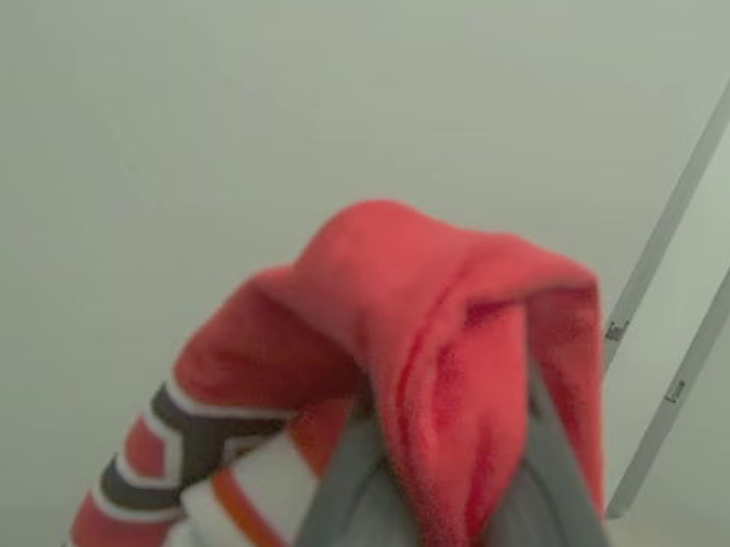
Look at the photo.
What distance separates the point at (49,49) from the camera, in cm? The camera is 53.5 cm from the point at (49,49).
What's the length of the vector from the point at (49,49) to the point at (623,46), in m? That's roughly 0.661 m.
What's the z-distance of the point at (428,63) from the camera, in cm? Approximately 73.3 cm.
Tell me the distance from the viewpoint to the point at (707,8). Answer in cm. Somewhere near 98.1 cm.
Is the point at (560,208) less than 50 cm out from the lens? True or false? false
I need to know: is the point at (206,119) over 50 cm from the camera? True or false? true
